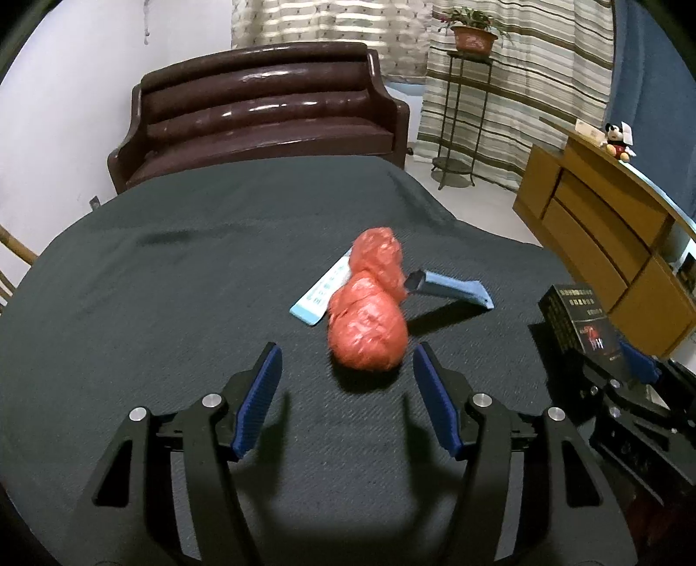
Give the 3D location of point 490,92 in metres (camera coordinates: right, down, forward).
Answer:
(0.986, -1.323, 1.337)

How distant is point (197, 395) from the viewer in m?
0.133

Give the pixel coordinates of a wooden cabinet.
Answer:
(609,235)

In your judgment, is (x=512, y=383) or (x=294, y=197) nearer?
(x=512, y=383)

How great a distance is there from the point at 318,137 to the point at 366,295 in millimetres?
1492

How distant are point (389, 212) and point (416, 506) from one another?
301 millimetres

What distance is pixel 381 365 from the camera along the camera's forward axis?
0.131m

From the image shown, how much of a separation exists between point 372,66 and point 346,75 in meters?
0.210

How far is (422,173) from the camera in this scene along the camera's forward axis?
5.882 feet

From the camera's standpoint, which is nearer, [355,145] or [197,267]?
[197,267]

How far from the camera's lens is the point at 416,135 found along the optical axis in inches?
74.67

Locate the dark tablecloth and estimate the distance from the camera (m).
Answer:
(174, 283), 0.197 m

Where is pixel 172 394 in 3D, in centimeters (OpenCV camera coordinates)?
(-11.1, 7.0, 13.1)

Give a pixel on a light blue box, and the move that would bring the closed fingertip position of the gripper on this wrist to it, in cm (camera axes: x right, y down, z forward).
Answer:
(453, 291), offset (6.3, -2.9, 2.4)

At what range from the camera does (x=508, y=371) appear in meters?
0.150

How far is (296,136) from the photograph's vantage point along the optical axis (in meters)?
1.376

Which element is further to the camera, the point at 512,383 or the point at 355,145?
the point at 355,145

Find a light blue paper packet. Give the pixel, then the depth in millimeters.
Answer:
(322, 290), 189 millimeters

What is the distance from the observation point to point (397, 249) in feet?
0.521

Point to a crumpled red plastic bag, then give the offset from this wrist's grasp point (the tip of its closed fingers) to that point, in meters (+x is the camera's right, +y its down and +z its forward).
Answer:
(370, 314), offset (0.011, -0.018, 0.006)

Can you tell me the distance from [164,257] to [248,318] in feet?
0.425

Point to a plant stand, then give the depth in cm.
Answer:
(461, 113), 151.8 cm

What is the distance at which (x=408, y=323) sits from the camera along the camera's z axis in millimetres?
179
